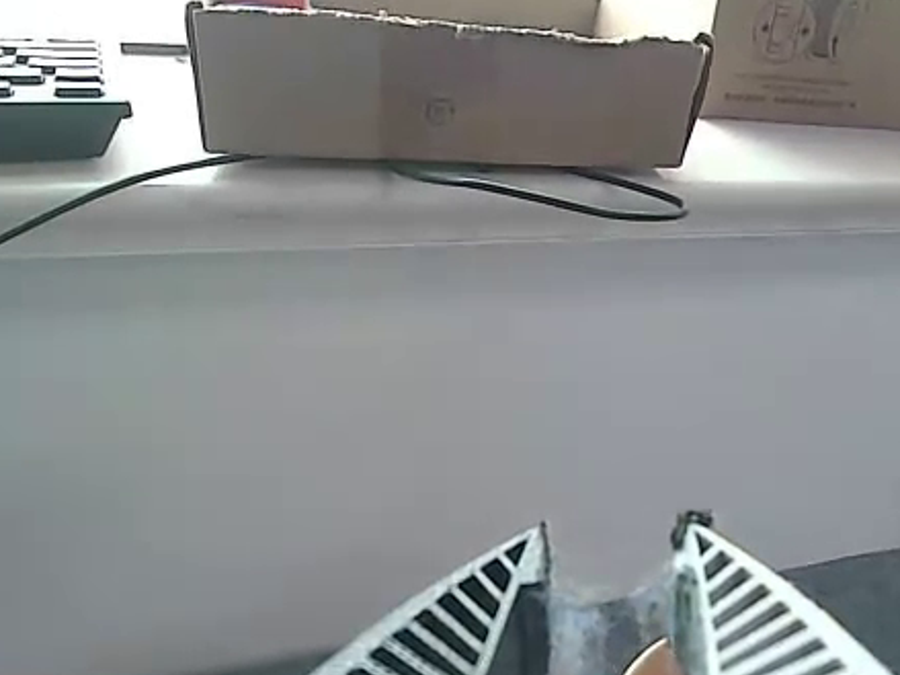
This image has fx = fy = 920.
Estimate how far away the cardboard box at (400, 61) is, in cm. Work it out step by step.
Physical size ≈ 18.1 cm
Endpoints: (192, 53), (706, 74)
Size in pixels = √((706 - 192)² + (74 - 53)²) = 514 px
Distance = focal length × physical size / size in pixels = 920 × 18.1 / 514 = 32.4 cm
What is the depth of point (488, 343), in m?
0.43
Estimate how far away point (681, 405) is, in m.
0.49
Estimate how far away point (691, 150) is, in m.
0.41
